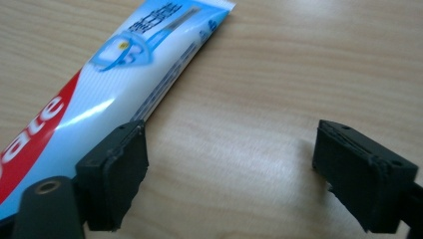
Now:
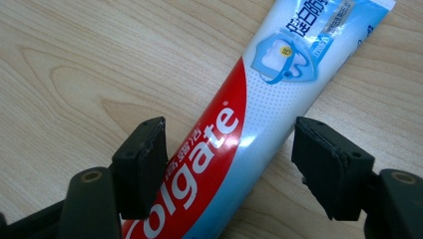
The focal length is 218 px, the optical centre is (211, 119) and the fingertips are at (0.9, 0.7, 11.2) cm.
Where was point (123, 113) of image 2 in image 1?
out of view
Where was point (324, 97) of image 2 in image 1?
[187, 86]
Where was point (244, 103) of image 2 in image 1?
[72, 90]
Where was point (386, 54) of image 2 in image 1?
[240, 44]
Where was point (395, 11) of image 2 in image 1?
[242, 13]
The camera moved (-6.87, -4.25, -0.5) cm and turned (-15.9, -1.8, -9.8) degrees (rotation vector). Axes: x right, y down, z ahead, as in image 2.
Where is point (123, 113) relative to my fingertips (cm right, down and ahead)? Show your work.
Same point in image 1: out of view, so can't triangulate
Estimated depth ~ 13.2 cm
Right of the camera = (x - centre x) * depth / focal length = (123 - 211) * 13.2 / 218 = -5.3 cm
Down from the camera = (y - centre y) * depth / focal length = (113 - 119) * 13.2 / 218 = -0.4 cm
From the fingertips = (right, down, depth) - fingertips = (-5.3, -0.4, 13.2) - (0.9, 0.7, 11.2) = (-6.2, -1.1, 2.0) cm
Would closing now pinch that exact spot? no
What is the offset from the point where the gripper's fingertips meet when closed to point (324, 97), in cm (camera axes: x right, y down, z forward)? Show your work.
Same point in image 1: (187, 86)
Lens distortion: small
Corrected for the turn = (187, 86) rotated by (15.9, 1.8, 9.8) degrees = (204, 17)
Shift in x = 204 - 324 = -120 px
Pixels from centre = 204 - 211 = -7 px
Depth = (focal length * move right - pixels from centre * move ahead) / shift = (218 * (-6.87) - (-7) * (-0.5)) / (-120) = (-1497.66 - 3.5) / (-120) = -1501.16 / (-120) = 12.5 cm
Right of the camera = (x - centre x) * depth / focal length = (324 - 211) * 12.5 / 218 = 6.5 cm
Down from the camera = (y - centre y) * depth / focal length = (97 - 119) * 12.5 / 218 = -1.3 cm
From the fingertips = (right, down, depth) - fingertips = (6.5, -1.3, 12.5) - (0.9, 0.7, 11.2) = (5.6, -2.0, 1.3) cm
Would closing now pinch that exact spot? no
